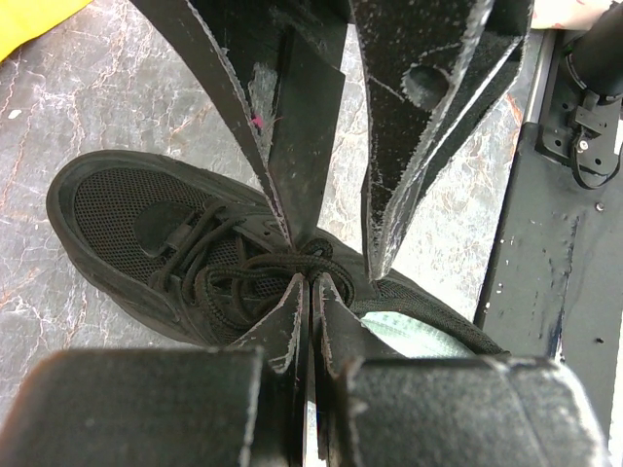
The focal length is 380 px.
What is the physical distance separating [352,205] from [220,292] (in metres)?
0.146

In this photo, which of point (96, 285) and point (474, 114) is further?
point (96, 285)

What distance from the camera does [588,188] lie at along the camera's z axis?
0.318 metres

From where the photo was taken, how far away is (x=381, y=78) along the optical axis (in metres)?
0.069

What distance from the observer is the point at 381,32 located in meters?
0.061

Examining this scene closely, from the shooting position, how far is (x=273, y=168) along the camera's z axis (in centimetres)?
11.0

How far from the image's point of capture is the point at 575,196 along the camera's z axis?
321mm

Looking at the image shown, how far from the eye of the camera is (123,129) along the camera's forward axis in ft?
0.867

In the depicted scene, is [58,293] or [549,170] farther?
[549,170]

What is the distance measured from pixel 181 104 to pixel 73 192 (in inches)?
4.61

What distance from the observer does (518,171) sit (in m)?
0.319

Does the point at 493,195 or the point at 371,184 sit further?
the point at 493,195

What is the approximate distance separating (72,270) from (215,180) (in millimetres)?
112

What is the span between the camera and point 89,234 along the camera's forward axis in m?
0.186

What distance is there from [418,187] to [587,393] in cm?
26.9

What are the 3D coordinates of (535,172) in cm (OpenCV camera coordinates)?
(18.6, -5.3, 32.1)

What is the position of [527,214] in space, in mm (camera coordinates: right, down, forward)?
(172, -17, 310)
